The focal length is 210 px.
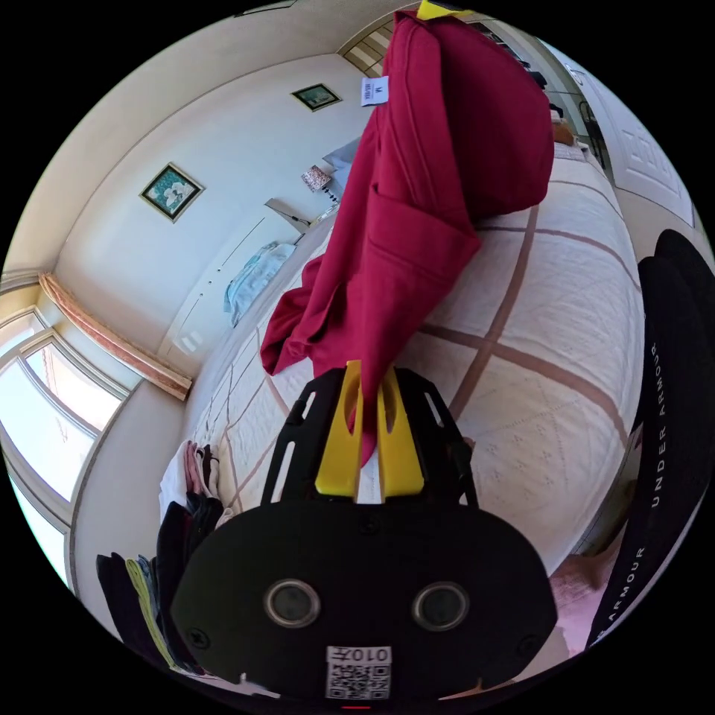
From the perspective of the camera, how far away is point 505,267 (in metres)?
0.170

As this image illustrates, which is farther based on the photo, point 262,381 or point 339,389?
point 262,381

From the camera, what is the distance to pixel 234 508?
0.872ft

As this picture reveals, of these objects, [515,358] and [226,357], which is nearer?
[515,358]

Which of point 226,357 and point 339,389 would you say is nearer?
point 339,389

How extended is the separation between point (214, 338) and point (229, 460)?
1.837 m

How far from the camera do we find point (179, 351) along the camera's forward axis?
158.3cm

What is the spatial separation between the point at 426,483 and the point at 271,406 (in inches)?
13.15

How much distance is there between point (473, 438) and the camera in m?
0.126

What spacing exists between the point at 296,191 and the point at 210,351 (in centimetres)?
179.4

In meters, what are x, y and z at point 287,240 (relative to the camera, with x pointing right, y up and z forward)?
(-0.711, 1.189, 1.741)

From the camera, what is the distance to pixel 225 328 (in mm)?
1696

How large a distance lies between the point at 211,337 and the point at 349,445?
2.196 meters

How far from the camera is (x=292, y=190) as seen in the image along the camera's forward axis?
1.592 meters

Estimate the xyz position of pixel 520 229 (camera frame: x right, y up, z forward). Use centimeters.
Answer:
(19.2, 16.2, 17.4)

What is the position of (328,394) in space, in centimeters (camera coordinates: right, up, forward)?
(-1.5, -1.4, 9.7)

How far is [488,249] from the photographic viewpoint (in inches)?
7.65

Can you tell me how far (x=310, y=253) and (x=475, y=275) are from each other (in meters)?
0.860

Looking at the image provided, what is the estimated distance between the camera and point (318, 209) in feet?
5.862

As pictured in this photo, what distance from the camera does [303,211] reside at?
5.665 ft

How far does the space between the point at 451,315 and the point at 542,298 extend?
8.7cm

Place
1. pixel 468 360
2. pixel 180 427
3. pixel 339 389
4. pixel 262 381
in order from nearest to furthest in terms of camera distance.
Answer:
pixel 339 389
pixel 468 360
pixel 262 381
pixel 180 427

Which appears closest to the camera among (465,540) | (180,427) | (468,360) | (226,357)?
(465,540)
